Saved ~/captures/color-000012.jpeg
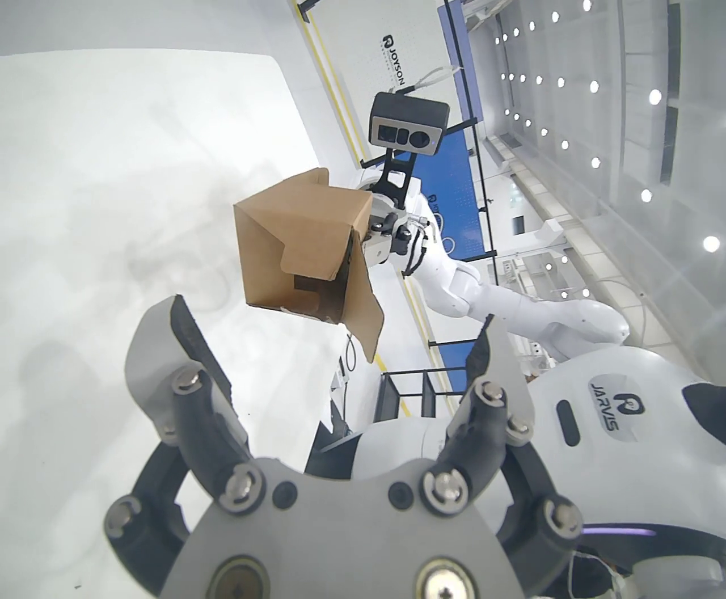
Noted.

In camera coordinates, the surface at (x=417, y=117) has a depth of 22.5 cm.
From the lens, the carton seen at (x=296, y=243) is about 17.0 cm away.
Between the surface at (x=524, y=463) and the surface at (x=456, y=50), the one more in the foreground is the surface at (x=524, y=463).
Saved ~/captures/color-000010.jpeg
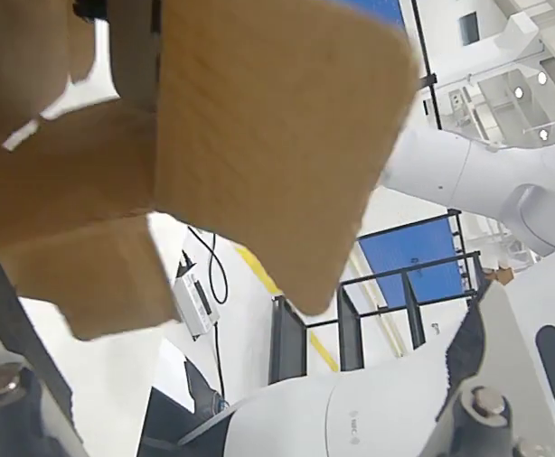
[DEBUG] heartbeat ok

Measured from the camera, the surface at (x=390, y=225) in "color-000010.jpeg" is 402.5 cm away.
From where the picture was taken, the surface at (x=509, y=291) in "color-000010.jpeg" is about 44.3 cm away.
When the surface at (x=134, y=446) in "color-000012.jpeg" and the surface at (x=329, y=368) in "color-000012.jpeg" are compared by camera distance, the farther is the surface at (x=329, y=368) in "color-000012.jpeg".
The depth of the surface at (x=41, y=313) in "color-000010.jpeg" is 36.2 cm.
